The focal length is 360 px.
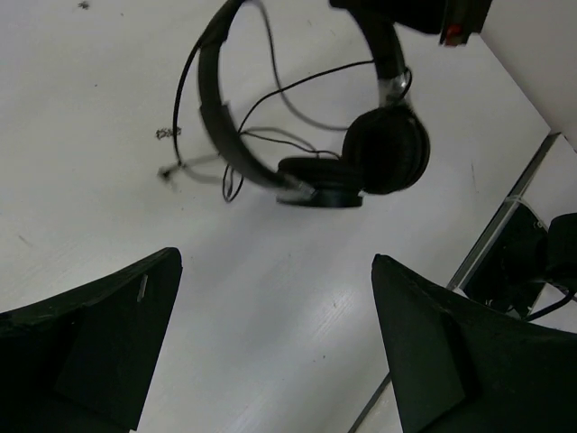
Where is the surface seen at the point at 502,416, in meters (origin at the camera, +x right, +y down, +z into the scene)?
(0.040, 0.037, 0.066)

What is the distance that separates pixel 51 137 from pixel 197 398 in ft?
0.977

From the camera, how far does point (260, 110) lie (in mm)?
438

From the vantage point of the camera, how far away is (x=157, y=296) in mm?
126

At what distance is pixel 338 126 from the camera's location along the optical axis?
1.561 feet

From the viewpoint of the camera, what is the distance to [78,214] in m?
0.345

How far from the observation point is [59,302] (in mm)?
87

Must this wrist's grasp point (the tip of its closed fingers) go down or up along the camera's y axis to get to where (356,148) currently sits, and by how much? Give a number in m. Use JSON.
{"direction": "up", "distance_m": 0.074}

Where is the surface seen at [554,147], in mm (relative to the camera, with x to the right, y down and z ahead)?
(475, -129, 626)

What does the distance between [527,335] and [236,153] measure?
16.0cm

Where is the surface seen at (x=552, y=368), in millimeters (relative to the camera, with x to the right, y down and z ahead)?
(39, 22, 52)

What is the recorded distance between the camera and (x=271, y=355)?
38.5cm

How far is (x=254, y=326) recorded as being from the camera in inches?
15.14

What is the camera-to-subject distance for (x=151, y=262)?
0.402 ft

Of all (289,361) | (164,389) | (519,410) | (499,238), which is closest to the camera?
(519,410)

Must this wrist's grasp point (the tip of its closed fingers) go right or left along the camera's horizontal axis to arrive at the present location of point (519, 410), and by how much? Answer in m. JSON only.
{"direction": "right", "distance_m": 0.047}

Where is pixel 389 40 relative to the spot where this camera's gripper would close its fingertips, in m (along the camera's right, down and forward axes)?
(0.080, -0.147, 0.106)

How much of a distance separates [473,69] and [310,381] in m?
0.566

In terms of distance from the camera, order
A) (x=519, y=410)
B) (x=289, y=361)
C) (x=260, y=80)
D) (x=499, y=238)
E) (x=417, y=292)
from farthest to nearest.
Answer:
(x=499, y=238), (x=260, y=80), (x=289, y=361), (x=417, y=292), (x=519, y=410)

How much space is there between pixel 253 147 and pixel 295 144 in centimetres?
5.5

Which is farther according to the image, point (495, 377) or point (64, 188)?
point (64, 188)

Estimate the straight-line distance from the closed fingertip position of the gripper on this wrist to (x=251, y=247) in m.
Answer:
0.254

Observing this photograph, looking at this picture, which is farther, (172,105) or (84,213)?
(172,105)

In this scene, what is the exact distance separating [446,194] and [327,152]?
0.200 meters

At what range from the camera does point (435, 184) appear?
1.699 ft

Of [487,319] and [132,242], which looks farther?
[132,242]

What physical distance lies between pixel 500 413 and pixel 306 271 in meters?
0.353
